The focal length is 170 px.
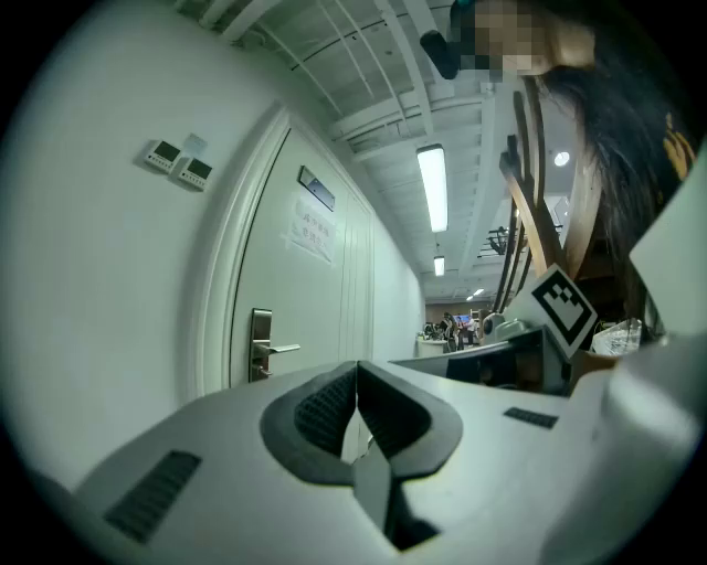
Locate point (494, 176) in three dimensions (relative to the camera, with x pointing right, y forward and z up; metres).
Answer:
(1.267, 1.091, 0.959)

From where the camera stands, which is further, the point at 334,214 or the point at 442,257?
the point at 442,257

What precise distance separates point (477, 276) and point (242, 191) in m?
4.67

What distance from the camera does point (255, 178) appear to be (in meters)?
0.48

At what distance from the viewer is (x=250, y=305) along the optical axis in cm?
46.7

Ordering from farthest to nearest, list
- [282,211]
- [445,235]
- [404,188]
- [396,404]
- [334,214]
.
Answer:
1. [445,235]
2. [404,188]
3. [334,214]
4. [282,211]
5. [396,404]

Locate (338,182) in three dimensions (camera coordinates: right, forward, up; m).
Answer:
(-0.102, 0.982, 0.641)

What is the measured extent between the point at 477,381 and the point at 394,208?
7.491 feet

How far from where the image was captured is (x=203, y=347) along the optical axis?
0.31m

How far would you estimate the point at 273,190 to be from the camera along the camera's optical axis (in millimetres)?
559

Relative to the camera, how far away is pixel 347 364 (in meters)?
0.10

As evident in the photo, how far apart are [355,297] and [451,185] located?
1678mm

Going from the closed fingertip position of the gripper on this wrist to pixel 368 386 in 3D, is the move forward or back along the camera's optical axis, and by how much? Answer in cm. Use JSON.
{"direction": "back", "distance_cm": 1.9}

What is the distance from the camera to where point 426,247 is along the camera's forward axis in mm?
3083

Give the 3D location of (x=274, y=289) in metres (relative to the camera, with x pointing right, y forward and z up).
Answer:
(-0.281, 0.553, -0.029)

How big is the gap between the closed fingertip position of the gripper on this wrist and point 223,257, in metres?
0.48

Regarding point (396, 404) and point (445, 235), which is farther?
point (445, 235)

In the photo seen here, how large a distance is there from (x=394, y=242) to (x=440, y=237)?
1.15m

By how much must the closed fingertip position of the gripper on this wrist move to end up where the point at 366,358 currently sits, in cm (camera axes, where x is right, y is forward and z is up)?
(7.6, 100.5, -49.0)

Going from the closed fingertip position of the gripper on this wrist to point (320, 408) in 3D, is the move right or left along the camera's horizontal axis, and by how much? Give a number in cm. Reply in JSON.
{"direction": "left", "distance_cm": 2.5}

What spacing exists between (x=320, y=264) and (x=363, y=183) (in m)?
1.05

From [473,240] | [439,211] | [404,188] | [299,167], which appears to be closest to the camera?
[299,167]

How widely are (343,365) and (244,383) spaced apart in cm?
51.7

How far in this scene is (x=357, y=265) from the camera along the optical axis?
1.12 metres

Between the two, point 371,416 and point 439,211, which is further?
point 439,211

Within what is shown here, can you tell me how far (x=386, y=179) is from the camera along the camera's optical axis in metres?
1.62

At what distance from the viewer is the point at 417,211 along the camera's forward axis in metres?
2.09
